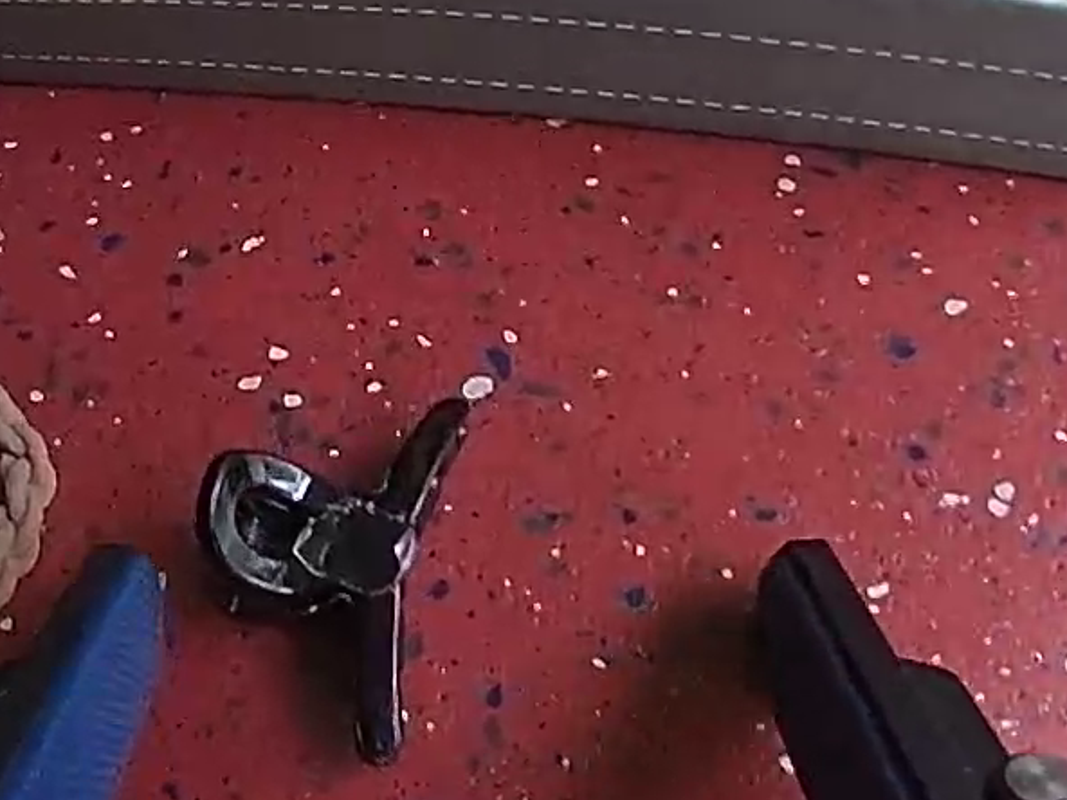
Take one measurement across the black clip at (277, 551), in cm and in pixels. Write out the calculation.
True span ≈ 2.2 cm
Edges: (199, 536), (404, 577)
Span in the image = √((404 - 199)² + (577 - 536)²) = 209 px
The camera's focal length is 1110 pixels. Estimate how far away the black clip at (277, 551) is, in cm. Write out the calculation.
Distance from the camera = focal length × true span / span in the image = 1110 × 2.2 / 209 = 11.7 cm
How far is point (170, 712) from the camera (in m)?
0.12
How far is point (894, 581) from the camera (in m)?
0.12
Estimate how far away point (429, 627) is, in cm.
12.8
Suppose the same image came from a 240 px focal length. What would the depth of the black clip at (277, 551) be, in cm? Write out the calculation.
Distance from the camera = focal length × true span / span in the image = 240 × 2.2 / 209 = 2.5 cm
